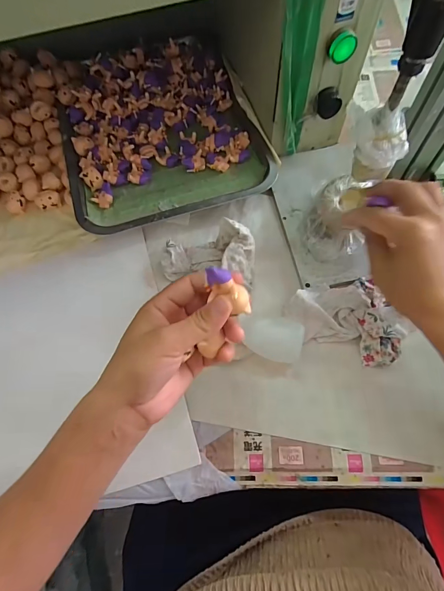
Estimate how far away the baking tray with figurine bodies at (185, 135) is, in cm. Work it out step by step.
Endpoints: (71, 199), (271, 145)
Actual size ≈ 28.3 cm
Size in the image = √((271 - 71)² + (199 - 145)²) = 207 px
Focal length ≈ 340 px
Depth = focal length · actual size / size in the image = 340 · 28.3 / 207 = 46.5 cm
